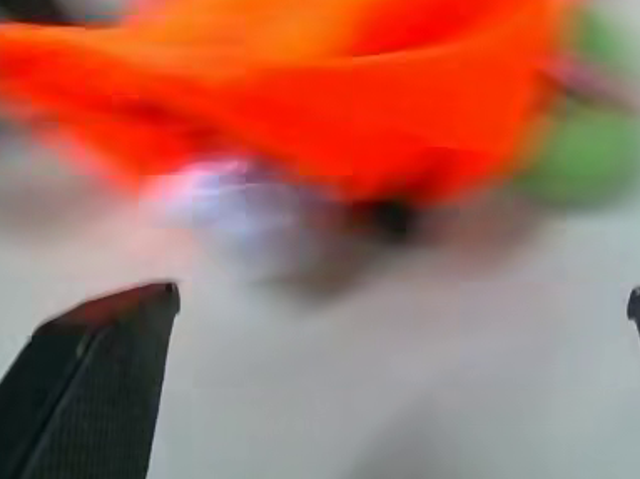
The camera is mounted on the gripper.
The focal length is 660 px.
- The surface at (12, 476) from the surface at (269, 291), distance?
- ~11.0 cm
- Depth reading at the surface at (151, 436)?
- ~8.8 cm
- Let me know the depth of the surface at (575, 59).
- ~20.4 cm
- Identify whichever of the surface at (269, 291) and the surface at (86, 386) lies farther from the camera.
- the surface at (269, 291)
